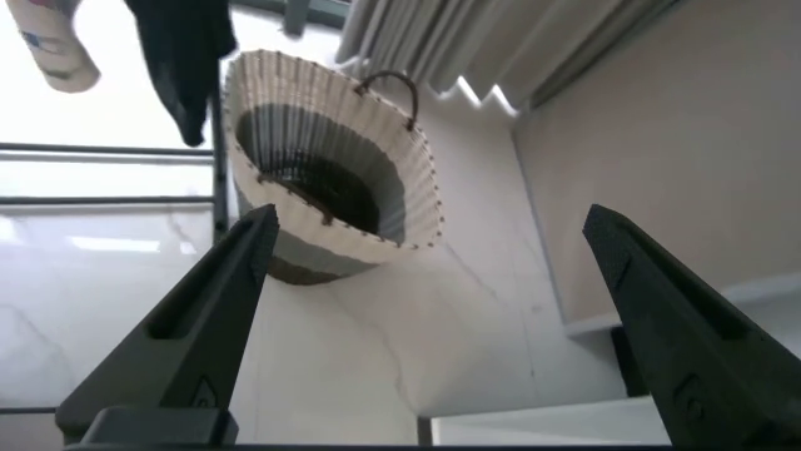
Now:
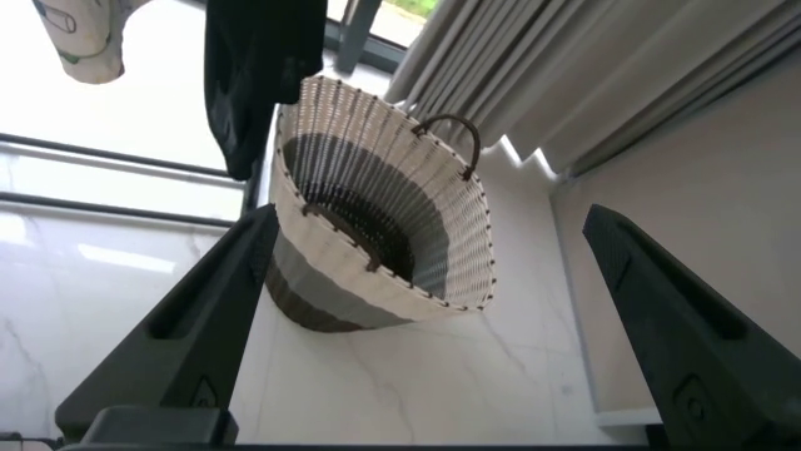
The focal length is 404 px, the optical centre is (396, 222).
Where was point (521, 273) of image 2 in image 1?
[487, 209]
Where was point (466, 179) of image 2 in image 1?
[410, 130]
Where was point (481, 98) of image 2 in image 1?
[430, 44]
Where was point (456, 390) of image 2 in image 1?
[433, 320]
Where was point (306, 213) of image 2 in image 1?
[261, 182]
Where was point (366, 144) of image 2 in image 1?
[316, 108]
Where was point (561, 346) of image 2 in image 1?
[529, 270]
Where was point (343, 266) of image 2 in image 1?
[304, 224]
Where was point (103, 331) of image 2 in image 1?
[106, 309]
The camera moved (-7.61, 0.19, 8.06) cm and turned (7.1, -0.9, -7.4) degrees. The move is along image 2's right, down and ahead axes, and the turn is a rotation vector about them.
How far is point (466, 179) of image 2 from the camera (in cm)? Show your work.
Same point in image 1: (410, 130)
Lens distortion: small
Corrected for the turn = (410, 130) rotated by (-7.1, 0.9, 7.4) degrees = (424, 184)
Disparity in x = 424 − 466 = -42 px
Pixels from centre = 424 − 396 = 28 px
Depth = (focal length × move right − pixels from centre × move ahead) ÷ disparity = (404 × (-7.61) − 28 × 8.06) ÷ (-42) = (-3074.44 − 225.68) ÷ (-42) = -3300.12 ÷ (-42) = 78.6 cm
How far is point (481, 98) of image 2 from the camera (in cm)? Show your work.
Same point in image 1: (430, 44)
Lens distortion: small
Corrected for the turn = (430, 44) rotated by (-7.1, 0.9, 7.4) degrees = (453, 106)
Disparity in x = 453 − 481 = -28 px
Pixels from centre = 453 − 396 = 57 px
Depth = (focal length × move right − pixels from centre × move ahead) ÷ disparity = (404 × (-7.61) − 57 × 8.06) ÷ (-28) = (-3074.44 − 459.42) ÷ (-28) = -3533.86 ÷ (-28) = 126.2 cm
